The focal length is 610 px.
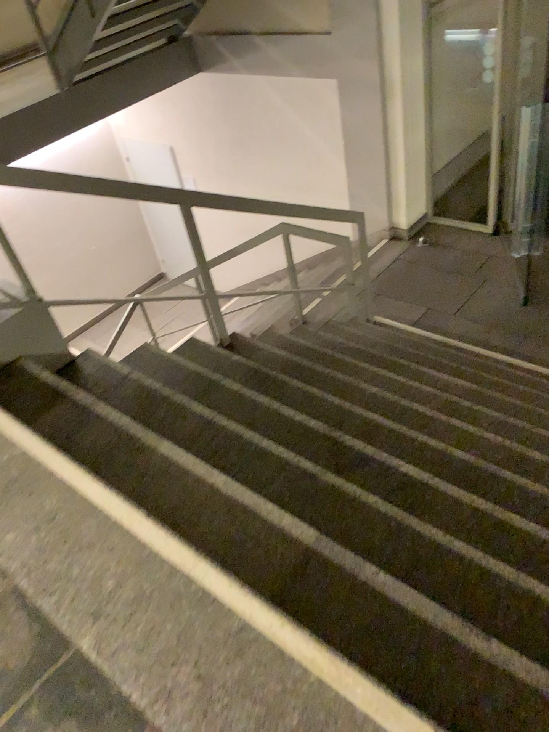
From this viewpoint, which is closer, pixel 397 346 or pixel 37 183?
pixel 37 183

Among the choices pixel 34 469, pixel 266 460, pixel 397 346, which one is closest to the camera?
pixel 34 469

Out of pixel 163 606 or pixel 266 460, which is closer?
pixel 163 606

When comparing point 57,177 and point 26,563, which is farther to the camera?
point 57,177

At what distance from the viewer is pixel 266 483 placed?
202 centimetres

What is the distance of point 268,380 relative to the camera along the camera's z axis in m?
2.90

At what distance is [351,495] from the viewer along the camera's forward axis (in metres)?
1.96

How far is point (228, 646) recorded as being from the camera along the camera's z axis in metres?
1.30

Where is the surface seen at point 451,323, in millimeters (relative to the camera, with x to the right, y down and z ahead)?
(1396, -274, 4742)

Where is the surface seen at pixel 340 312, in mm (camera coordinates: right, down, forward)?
(489, -339, 4422)

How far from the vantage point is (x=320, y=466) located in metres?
2.14

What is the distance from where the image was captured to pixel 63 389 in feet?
7.78

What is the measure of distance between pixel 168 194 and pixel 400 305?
8.76 ft

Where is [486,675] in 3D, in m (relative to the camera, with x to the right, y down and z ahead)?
(0.46, 0.69, 1.32)

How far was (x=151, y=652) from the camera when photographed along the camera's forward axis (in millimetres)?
1323

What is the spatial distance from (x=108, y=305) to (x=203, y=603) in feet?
5.79

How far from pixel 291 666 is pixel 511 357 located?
3.26 meters

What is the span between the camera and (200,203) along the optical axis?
2898mm

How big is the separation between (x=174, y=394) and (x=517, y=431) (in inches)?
60.6

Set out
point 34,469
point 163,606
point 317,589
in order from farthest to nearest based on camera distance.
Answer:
1. point 34,469
2. point 317,589
3. point 163,606

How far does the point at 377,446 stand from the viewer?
239 cm

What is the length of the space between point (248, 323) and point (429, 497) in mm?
2423

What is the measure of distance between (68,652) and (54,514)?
16.3 inches
